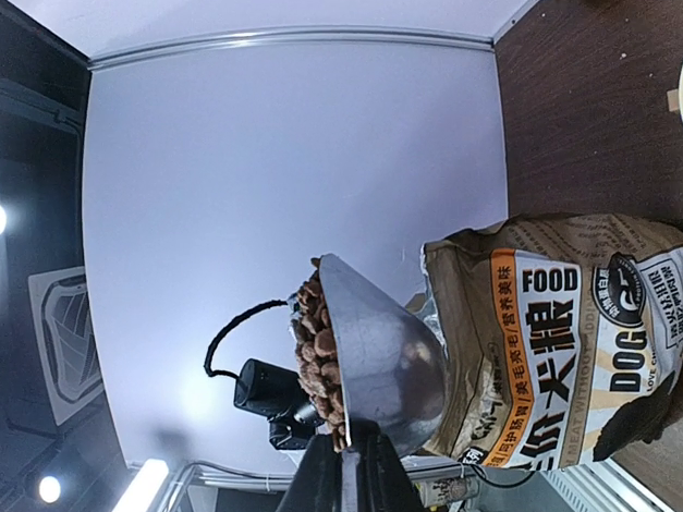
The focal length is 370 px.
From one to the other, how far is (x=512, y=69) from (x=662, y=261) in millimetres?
522

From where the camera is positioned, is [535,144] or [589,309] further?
[535,144]

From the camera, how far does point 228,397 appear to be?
758 mm

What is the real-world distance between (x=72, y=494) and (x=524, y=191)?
2.858 meters

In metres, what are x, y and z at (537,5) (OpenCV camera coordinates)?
(0.341, -0.436, 0.479)

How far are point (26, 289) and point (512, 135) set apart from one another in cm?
236.3

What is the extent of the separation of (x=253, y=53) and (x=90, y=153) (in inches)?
17.00

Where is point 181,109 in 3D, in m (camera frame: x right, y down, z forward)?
(-0.340, -0.309, 0.692)

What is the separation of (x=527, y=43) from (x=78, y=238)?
288.3 cm

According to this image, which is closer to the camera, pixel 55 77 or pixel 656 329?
pixel 656 329

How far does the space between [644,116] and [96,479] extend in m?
3.137

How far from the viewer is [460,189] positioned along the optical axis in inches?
28.71

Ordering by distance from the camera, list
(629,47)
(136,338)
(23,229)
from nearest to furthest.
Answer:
1. (629,47)
2. (136,338)
3. (23,229)

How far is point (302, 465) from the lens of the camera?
0.075 m

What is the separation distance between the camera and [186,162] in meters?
0.705

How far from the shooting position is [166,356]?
2.442 feet

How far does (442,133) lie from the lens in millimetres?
718

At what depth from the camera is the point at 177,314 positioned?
73.6 centimetres

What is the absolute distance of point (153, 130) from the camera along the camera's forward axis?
693mm

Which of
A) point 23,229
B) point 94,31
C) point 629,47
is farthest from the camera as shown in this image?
point 23,229

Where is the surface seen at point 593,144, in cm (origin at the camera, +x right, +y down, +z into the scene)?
(35.0, -15.4, 41.5)

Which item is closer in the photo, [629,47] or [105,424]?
[629,47]

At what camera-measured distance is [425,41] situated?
698 mm
